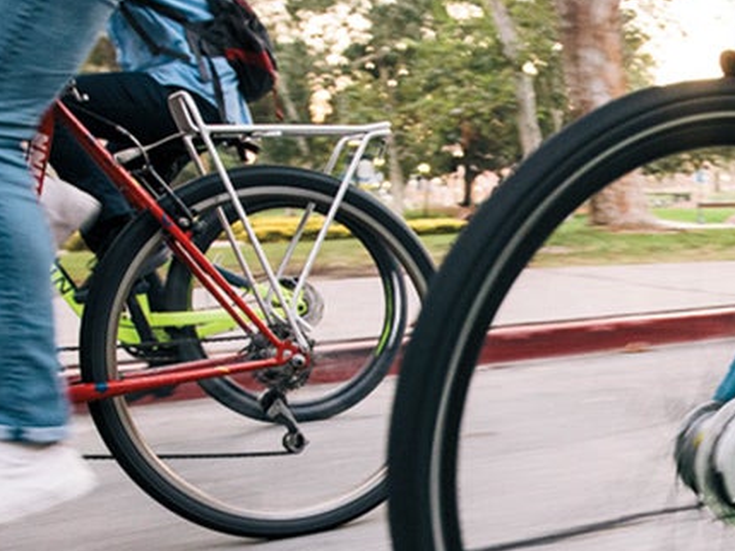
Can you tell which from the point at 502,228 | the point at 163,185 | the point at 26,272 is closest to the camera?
the point at 502,228

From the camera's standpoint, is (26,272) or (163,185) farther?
(163,185)

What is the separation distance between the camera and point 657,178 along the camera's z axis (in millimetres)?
1608

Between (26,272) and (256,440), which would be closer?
(26,272)

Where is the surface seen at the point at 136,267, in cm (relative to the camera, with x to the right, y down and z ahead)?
(-49, -1, 298)

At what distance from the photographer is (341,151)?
10.9 feet

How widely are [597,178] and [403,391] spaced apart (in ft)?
1.10

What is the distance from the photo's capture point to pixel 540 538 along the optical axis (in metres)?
1.66

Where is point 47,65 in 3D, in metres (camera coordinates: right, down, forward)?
(-0.57, -0.38, 2.57)

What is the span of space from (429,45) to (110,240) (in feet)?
122

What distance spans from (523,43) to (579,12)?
62.8 feet

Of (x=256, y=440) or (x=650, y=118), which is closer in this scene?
(x=650, y=118)

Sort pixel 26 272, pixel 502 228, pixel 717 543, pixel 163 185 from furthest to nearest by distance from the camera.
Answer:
pixel 163 185, pixel 26 272, pixel 717 543, pixel 502 228

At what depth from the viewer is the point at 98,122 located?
3.18 meters

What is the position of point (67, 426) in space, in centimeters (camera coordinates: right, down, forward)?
(-54, 29, 256)

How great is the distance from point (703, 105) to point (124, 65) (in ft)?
8.20

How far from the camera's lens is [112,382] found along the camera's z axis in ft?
9.41

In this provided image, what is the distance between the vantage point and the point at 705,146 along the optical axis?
1.52m

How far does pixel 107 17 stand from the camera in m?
2.62

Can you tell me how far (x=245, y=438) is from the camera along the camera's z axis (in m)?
3.52

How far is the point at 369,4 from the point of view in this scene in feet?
145

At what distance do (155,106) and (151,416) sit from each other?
3.05 ft

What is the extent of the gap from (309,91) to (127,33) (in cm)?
4204
